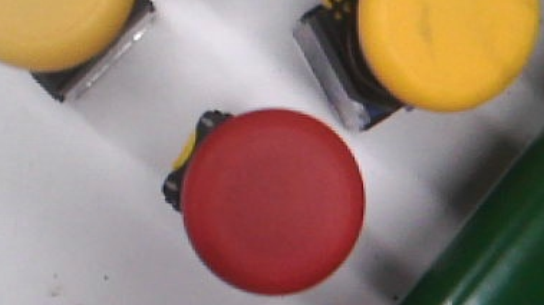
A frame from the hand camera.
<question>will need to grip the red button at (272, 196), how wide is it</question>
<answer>Roughly 3.8cm.</answer>
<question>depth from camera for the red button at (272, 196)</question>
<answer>It's about 14.3cm away.</answer>
